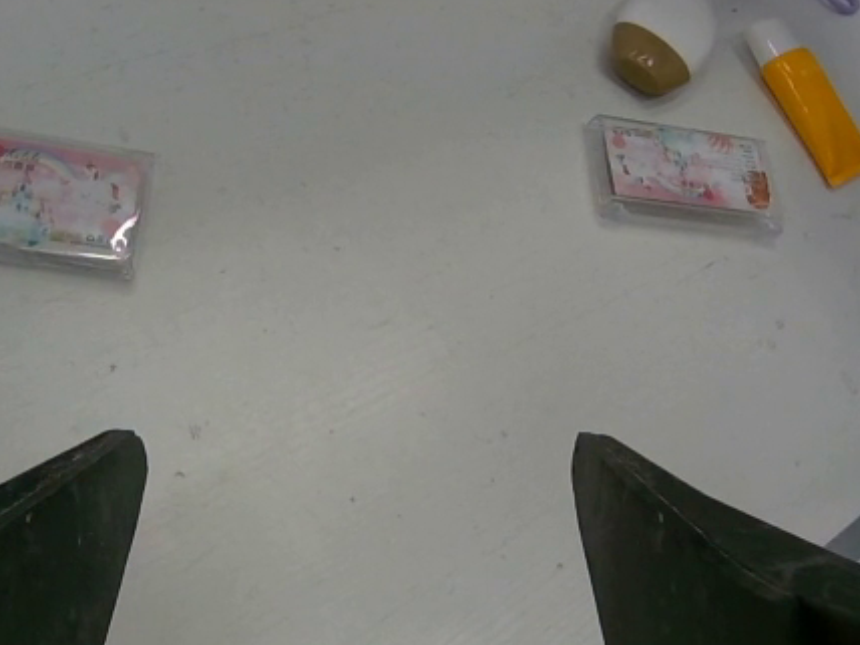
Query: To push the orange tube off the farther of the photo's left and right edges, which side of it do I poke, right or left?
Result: right
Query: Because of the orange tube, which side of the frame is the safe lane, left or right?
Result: left
